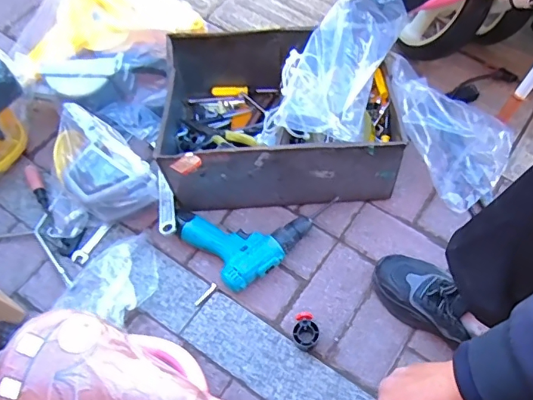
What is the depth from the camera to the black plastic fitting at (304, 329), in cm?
77.6
